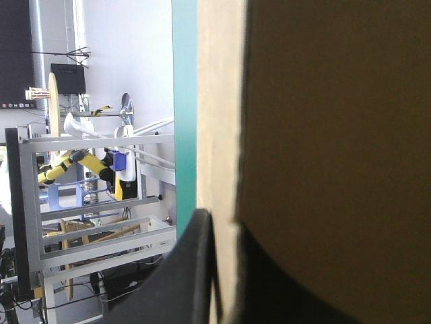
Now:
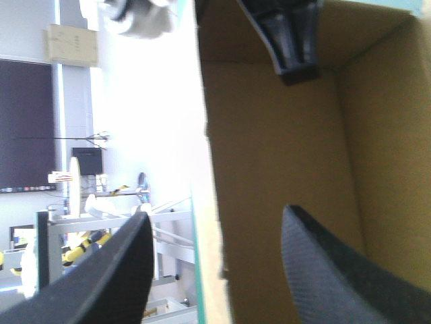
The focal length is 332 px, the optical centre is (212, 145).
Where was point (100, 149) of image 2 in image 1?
[81, 67]
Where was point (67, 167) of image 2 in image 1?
[46, 84]
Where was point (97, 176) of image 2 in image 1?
[79, 95]
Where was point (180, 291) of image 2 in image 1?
[163, 211]
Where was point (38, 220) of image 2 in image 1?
[7, 137]
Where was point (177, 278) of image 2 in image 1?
[160, 198]
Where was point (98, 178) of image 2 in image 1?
[80, 98]
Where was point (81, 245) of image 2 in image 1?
[62, 164]
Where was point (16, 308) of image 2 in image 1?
on the gripper
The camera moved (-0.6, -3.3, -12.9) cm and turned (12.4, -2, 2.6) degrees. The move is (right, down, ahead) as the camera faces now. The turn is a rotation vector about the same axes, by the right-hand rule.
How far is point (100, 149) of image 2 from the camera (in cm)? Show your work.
Same point in image 1: (81, 67)
Lens distortion: small
With the camera's turn undone = (81, 67) rotated by (-12.4, 2, -2.6) degrees = (96, 146)
Shift in x = 96 - 100 = -4 px, too small to triangulate
Depth by eye ≈ 489.4 cm
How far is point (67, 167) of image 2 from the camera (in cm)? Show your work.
Same point in image 1: (46, 84)
Lens distortion: small
With the camera's turn undone = (46, 84) rotated by (-12.4, 2, -2.6) degrees = (61, 164)
Shift in x = 61 - 67 = -6 px, too small to triangulate
Depth by eye ≈ 457.6 cm
